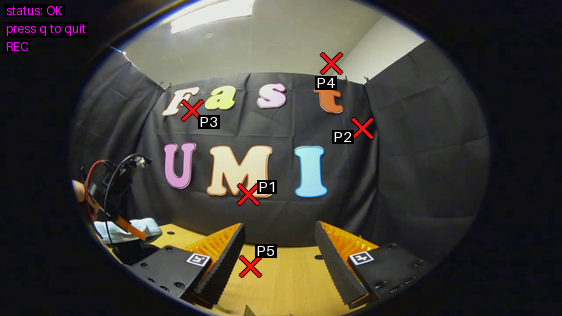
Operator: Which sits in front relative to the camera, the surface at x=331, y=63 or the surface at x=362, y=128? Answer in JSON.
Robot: {"result": "surface at x=362, y=128"}
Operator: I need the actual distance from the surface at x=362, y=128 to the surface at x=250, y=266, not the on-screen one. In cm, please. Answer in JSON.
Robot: {"result_cm": 110.2}
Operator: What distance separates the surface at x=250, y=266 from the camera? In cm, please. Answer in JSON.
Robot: {"result_cm": 45.1}
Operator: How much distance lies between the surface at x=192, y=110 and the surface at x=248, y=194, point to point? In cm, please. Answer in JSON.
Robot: {"result_cm": 76.6}
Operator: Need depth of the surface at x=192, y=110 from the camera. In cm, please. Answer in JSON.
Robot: {"result_cm": 80.1}
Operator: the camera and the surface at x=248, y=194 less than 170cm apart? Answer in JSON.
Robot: {"result": true}
